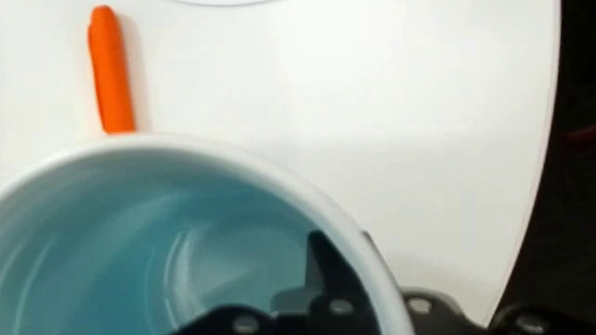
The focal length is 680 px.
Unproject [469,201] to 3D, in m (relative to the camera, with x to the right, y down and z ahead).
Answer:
(0.068, 0.014, 0.284)

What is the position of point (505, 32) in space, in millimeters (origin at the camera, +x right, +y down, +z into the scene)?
(78, -51, 275)

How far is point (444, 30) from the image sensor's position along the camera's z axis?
27.6 centimetres

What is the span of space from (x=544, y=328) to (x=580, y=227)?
970mm

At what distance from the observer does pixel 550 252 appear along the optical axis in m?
1.030

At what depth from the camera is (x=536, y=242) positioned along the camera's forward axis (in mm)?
1029

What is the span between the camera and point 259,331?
11.8 cm

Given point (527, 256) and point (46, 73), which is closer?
point (46, 73)

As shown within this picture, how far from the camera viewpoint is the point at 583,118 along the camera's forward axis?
0.999m

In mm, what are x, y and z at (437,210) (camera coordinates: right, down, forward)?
(56, 18, 285)

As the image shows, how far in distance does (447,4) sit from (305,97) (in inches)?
2.54

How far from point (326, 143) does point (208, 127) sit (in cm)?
5.0

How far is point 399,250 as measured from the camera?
288 millimetres

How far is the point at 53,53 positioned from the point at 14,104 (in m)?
0.029

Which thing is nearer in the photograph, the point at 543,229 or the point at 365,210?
the point at 365,210

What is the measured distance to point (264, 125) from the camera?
0.936 ft

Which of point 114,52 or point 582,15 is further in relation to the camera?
point 582,15

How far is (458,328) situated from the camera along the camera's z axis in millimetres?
124

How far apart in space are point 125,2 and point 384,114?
4.60 inches

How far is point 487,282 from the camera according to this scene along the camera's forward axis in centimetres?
28.8

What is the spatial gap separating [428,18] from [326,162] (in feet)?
0.225
